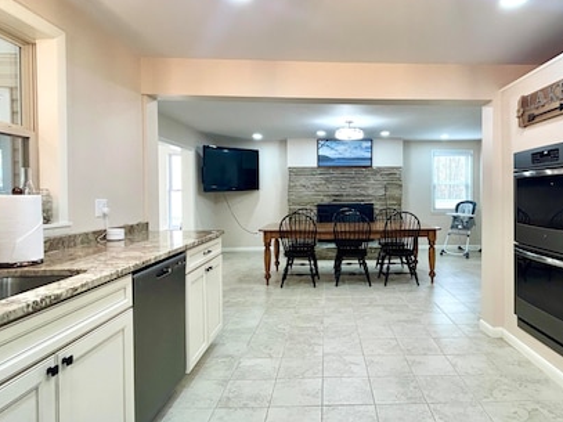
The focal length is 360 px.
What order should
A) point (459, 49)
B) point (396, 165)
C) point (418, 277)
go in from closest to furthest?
point (459, 49)
point (418, 277)
point (396, 165)

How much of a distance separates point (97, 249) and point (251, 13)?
1.64 meters

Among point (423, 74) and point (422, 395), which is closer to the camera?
point (422, 395)

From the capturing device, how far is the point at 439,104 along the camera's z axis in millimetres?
2969

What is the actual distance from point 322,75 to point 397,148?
178 inches

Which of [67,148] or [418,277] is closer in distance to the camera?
[67,148]

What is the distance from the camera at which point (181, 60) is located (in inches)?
120

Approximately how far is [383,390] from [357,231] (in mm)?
2861

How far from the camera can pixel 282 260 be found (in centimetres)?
661

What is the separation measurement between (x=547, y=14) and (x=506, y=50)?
1.75 ft

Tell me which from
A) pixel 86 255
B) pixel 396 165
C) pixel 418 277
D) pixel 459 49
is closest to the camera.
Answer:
pixel 86 255

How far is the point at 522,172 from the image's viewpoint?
2.36 m

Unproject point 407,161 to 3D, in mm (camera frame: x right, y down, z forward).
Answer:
(2645, -1036, 7183)

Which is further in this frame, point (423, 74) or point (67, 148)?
point (423, 74)

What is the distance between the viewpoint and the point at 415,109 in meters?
4.51

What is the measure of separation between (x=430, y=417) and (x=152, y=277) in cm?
161

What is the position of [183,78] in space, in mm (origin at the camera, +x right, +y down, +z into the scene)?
(-745, -1066, 3056)

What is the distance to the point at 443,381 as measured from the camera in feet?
7.30

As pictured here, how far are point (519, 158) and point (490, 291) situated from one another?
1.17m

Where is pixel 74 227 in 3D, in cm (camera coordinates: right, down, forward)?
(-116, 9, 234)

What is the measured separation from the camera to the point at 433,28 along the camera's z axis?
2.21 metres

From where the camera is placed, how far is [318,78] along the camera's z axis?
9.62 ft

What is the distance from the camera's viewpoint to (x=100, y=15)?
2.38 metres
